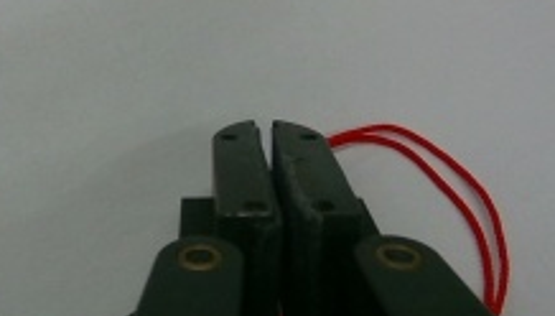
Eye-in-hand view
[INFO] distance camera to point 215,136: 5 in.
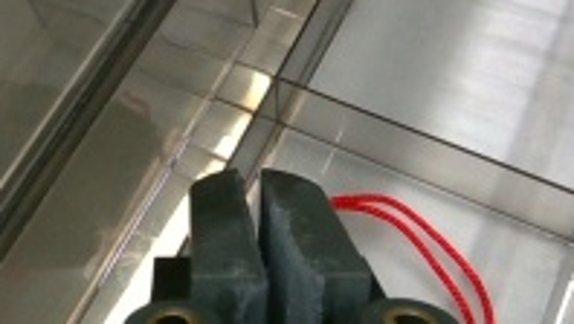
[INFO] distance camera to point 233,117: 6 in.
